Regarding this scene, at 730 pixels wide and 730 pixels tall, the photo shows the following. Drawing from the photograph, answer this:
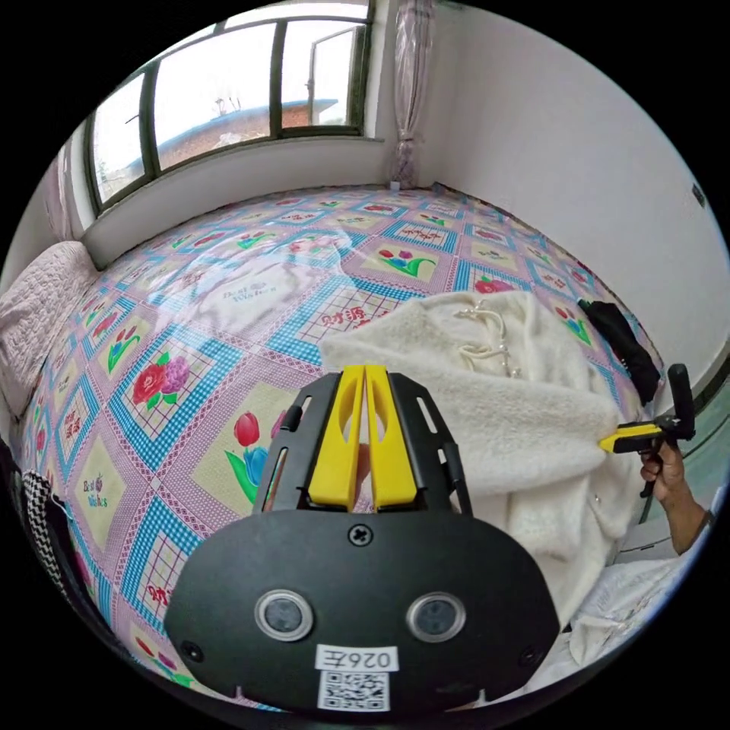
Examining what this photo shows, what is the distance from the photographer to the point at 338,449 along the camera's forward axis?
0.076m

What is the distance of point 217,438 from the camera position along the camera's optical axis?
22.1 centimetres

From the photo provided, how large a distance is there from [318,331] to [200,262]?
1.767ft

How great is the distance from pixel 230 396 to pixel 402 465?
275 mm

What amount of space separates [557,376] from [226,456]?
48.6 cm

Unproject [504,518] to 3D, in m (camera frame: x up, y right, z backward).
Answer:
(-0.153, 0.142, -0.165)

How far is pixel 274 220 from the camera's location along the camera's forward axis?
66.7 centimetres

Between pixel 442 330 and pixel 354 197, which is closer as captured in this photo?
pixel 442 330

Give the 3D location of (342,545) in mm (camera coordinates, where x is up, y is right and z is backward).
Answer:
(-44, -7, -43)

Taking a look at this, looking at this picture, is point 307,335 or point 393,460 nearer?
point 393,460

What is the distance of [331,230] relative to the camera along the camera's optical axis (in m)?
0.592

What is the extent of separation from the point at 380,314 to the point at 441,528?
0.346 meters

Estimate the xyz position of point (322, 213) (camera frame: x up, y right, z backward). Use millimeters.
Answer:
(643, -188, -715)

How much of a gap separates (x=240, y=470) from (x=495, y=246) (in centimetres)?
96.5

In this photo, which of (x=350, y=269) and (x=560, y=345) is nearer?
(x=560, y=345)

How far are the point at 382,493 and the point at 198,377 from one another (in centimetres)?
33.8

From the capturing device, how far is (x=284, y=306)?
366mm

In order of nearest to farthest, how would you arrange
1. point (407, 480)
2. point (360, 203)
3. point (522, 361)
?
point (407, 480)
point (522, 361)
point (360, 203)

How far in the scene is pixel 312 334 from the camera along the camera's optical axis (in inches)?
12.93

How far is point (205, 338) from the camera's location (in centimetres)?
31.2

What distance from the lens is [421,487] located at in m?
0.064

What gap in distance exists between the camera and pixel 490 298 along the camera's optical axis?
0.379 metres

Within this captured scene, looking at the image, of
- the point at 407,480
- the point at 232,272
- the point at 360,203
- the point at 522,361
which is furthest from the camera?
the point at 360,203
